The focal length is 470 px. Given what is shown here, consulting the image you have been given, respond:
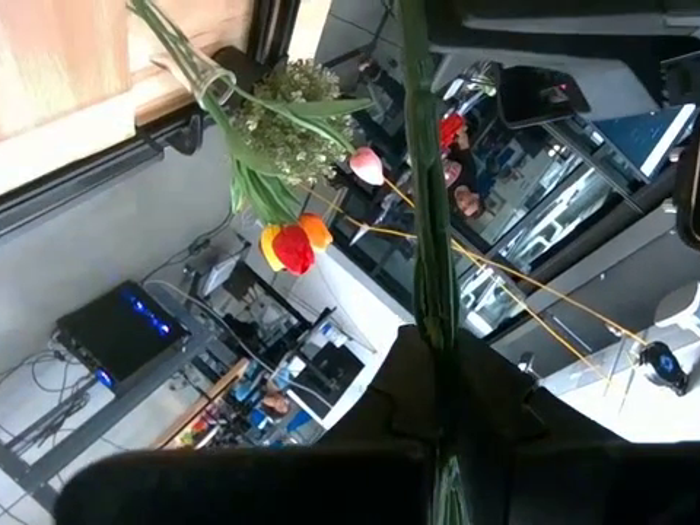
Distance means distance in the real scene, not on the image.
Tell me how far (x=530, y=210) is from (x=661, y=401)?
1.833m

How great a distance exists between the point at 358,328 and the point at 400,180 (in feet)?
7.186

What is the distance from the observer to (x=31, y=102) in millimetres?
329

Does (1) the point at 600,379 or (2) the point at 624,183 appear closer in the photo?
(2) the point at 624,183

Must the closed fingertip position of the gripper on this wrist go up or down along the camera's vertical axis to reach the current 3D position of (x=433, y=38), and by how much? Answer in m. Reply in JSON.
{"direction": "up", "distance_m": 0.060}

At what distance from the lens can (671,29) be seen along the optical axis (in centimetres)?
7.8

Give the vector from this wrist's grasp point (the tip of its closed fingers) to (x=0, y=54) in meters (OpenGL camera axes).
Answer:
(-0.221, 0.138, -0.184)

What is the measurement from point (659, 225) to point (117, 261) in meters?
3.641

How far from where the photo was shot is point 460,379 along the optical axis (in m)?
0.082

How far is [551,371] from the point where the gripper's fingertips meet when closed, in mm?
5340

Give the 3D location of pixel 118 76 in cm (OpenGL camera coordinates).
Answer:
(-17.0, 13.8, -36.8)

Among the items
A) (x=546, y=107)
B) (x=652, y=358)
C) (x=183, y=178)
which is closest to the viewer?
(x=546, y=107)

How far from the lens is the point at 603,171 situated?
342.0 cm

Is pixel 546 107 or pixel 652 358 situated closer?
pixel 546 107

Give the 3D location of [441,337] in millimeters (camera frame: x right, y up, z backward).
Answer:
(18, -15, -92)

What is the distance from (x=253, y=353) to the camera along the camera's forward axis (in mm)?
3537

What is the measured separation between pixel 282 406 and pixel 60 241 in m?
1.904

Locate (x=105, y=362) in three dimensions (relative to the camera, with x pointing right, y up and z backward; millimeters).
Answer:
(-1305, -539, -2687)

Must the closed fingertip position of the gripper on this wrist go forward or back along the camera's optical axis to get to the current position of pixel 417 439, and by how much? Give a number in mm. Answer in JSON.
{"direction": "back", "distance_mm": 48}

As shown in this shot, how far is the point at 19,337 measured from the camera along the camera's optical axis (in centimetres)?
252.0

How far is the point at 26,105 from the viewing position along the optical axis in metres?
0.329

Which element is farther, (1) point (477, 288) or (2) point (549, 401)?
(1) point (477, 288)

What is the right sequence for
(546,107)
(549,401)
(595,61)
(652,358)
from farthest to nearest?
1. (652,358)
2. (546,107)
3. (595,61)
4. (549,401)

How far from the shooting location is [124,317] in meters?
2.872

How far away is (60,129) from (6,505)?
3.922 metres

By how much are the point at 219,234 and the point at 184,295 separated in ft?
1.790

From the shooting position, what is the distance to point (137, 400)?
9.737ft
